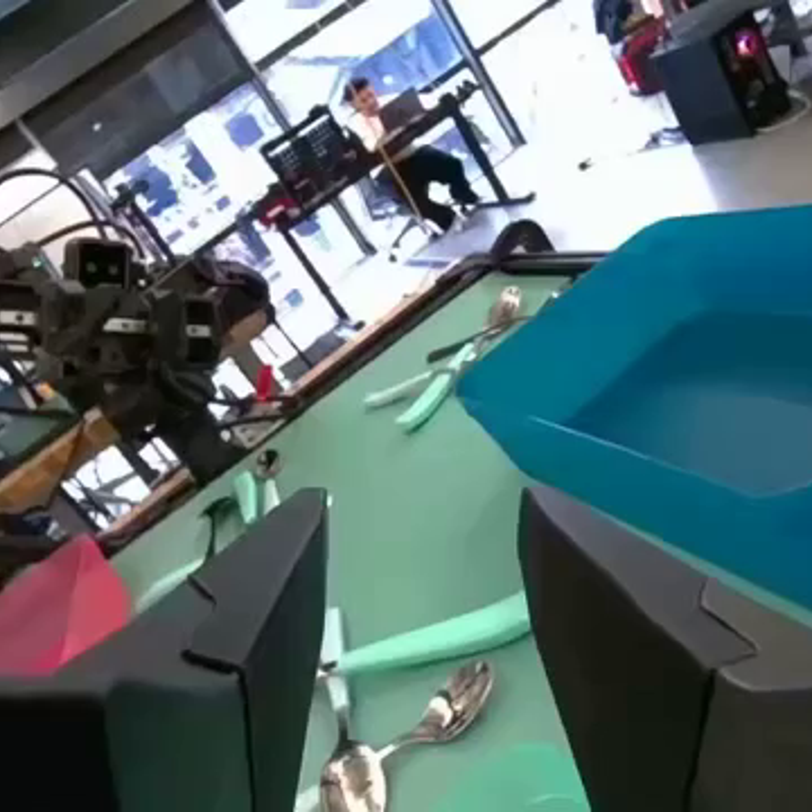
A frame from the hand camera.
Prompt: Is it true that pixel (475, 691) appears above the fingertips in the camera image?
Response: No.

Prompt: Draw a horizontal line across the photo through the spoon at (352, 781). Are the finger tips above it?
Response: Yes.

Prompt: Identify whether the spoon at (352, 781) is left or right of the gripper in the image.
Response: I'm going with left.

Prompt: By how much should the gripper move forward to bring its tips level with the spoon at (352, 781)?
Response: 139 millimeters ahead.

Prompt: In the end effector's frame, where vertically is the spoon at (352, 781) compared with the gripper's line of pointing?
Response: Nudge it 203 millimeters down.

